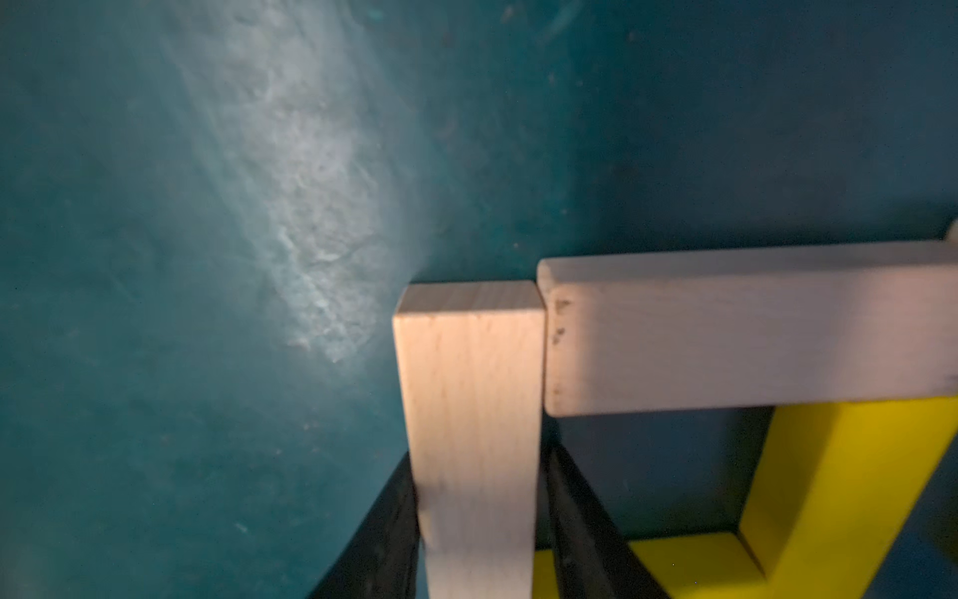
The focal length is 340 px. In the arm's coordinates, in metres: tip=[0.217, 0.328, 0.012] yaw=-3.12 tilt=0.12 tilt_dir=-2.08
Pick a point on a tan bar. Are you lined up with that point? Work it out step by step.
Tan bar: pixel (471, 373)
Where the gripper would land: (479, 480)
Offset right in the picture ≈ -0.002 m
Offset up in the picture ≈ 0.042 m
Picture right, in the arm's axes = (cos(yaw), sin(yaw)) = (cos(-3.12), sin(-3.12)) = (-1.000, -0.022)
Picture up, in the arm's axes = (-sin(yaw), cos(yaw)) = (0.022, -1.000)
Move = offset right × picture right + offset up × picture up = -0.002 × (-1.000, -0.022) + 0.042 × (0.022, -1.000) = (0.003, -0.042) m
Goal = tip + move = (0.217, 0.328) + (0.003, -0.042) = (0.220, 0.286) m
Length of the move = √(0.003² + (-0.042)²) = 0.042 m
Lined up (within 0.02 m)? 0.042 ≥ 0.02, so no
